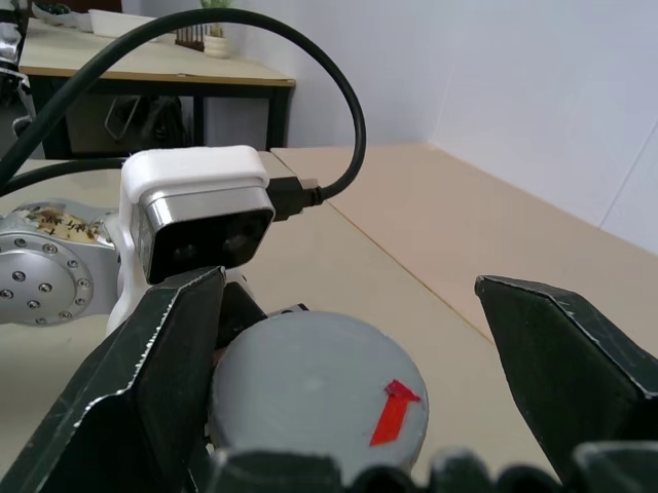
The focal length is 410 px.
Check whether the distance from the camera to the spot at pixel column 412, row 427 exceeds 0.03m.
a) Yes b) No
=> a) Yes
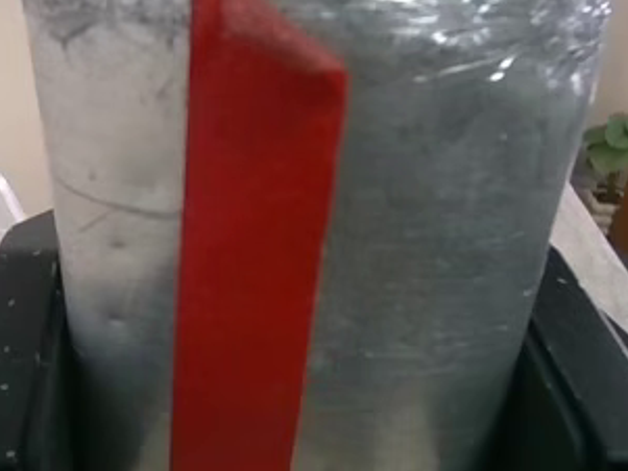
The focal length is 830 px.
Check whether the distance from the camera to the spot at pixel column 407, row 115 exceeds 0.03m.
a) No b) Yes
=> b) Yes
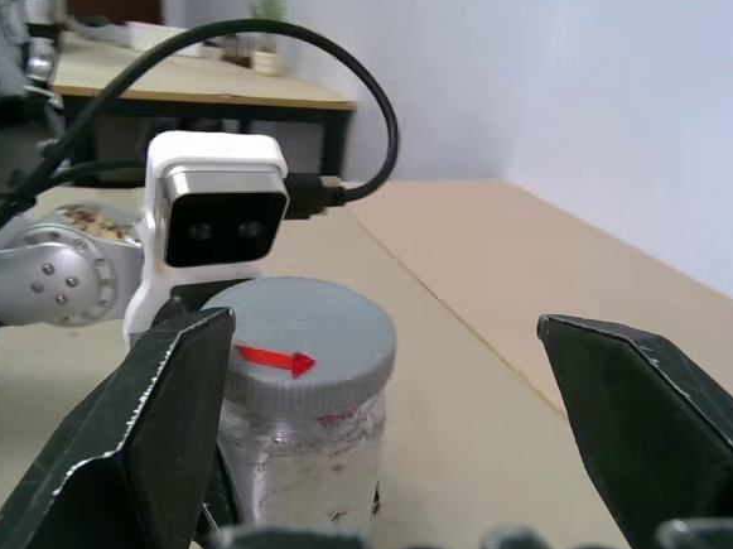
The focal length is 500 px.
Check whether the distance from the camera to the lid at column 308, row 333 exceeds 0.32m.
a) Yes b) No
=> b) No
